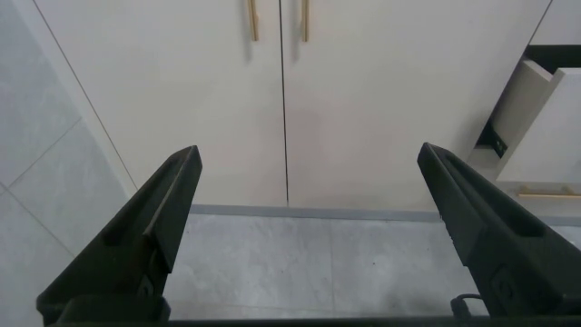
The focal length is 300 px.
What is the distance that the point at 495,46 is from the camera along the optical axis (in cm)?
49.0

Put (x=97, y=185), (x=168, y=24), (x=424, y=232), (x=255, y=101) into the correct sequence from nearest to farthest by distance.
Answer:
(x=168, y=24)
(x=255, y=101)
(x=97, y=185)
(x=424, y=232)

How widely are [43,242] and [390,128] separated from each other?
2.363 ft

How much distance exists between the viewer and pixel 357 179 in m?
0.722

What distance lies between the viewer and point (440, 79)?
0.536m

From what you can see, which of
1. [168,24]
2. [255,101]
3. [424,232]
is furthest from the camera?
[424,232]

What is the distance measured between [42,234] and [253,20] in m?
0.560

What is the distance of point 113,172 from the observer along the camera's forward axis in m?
0.748

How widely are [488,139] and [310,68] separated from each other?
1.350 feet

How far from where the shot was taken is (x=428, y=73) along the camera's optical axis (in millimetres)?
529

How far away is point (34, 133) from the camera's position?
54.1 centimetres

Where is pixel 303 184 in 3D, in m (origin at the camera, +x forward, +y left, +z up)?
(0.748, -0.038, -0.048)

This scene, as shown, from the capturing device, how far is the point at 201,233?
2.863 ft

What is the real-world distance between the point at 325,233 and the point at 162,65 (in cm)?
60.1

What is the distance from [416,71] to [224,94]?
35.9 cm

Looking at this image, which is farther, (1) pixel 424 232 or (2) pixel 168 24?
(1) pixel 424 232

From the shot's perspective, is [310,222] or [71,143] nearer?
[71,143]

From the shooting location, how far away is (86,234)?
0.673 m

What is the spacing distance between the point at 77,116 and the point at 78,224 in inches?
9.26

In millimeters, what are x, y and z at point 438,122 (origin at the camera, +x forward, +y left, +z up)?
(597, -302, 88)

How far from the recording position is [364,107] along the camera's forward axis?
0.585 m

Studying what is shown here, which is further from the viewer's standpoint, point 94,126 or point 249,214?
point 249,214

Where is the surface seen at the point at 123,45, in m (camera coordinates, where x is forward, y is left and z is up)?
(0.530, 0.296, 0.214)
